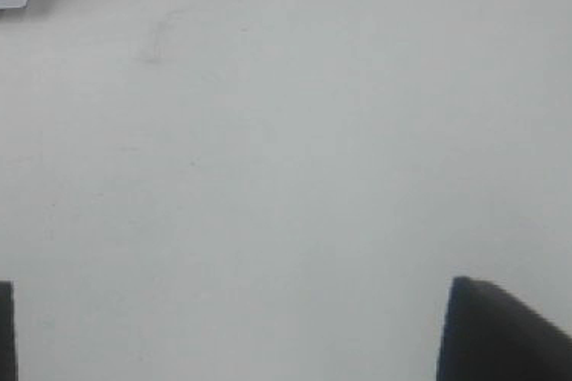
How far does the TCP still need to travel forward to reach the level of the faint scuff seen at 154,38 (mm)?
413 mm
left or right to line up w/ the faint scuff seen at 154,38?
left
